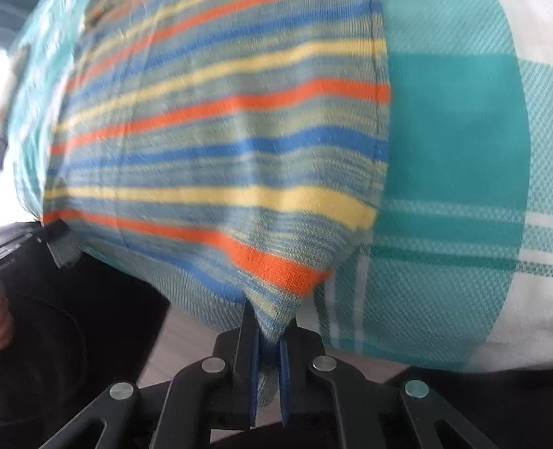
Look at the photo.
<question>What is the depth separation between the spot at pixel (418, 91) and the spot at pixel (288, 149), the farther of the two?
A: 2.6 centimeters
B: 3.9 centimeters
C: 5.8 centimeters</question>
<answer>A: 2.6 centimeters</answer>
<question>Need to know if the spot at pixel (506, 199) is further from the camera than the spot at pixel (123, 205).
A: Yes
B: No</question>
<answer>B: No</answer>
<question>Is the spot at pixel (471, 200) further away from the camera than the spot at pixel (182, 126)?
A: No
B: Yes</question>
<answer>A: No</answer>
